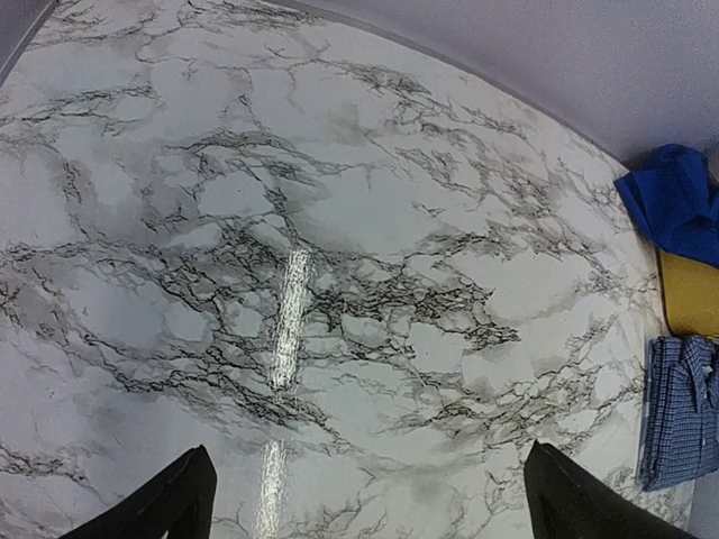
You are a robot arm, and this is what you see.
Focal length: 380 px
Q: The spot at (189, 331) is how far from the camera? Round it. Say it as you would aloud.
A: twenty-five centimetres
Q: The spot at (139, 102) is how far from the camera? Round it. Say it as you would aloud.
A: twenty-six centimetres
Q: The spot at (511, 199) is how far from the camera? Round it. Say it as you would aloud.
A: thirty-nine centimetres
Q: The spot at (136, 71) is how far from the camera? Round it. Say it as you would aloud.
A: twenty-six centimetres
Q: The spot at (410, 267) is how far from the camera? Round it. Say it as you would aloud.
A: thirty-two centimetres
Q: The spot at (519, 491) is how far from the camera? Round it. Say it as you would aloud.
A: thirty-two centimetres
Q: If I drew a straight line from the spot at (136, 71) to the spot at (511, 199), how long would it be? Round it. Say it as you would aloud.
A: forty centimetres
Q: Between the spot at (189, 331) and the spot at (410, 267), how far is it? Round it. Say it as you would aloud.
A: nineteen centimetres
